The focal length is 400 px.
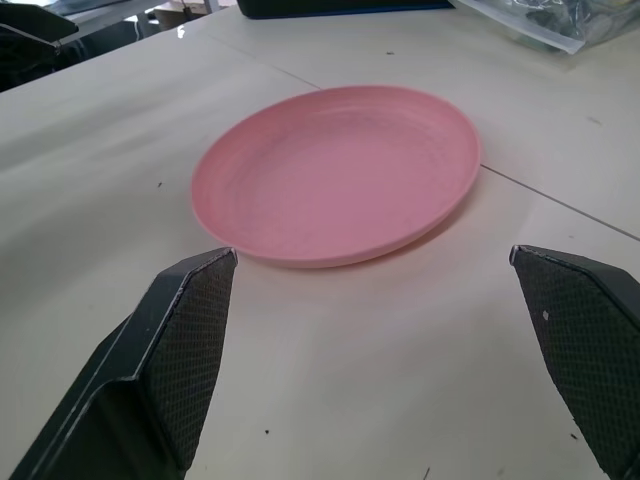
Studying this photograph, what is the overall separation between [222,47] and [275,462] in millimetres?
577

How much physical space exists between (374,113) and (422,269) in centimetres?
16.8

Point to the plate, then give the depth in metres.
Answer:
(335, 175), 0.290 metres

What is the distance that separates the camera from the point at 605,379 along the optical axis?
0.069m

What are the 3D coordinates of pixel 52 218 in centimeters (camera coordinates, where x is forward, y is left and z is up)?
(32.5, 21.9, 1.8)

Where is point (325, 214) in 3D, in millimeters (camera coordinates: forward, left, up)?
(261, -7, 17)

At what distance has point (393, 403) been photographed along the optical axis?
6.66 inches

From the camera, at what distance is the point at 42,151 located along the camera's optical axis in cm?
42.4

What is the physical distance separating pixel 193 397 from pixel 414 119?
28.9cm

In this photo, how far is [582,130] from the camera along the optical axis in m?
0.283

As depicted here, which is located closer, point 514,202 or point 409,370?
point 409,370

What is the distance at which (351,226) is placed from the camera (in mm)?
249

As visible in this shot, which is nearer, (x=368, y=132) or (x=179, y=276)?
(x=179, y=276)

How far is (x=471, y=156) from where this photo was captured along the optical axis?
0.255 m

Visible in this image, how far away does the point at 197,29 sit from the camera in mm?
676

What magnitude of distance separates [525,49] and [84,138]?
47.5cm

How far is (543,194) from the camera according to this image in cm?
24.8

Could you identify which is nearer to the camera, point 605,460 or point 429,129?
point 605,460
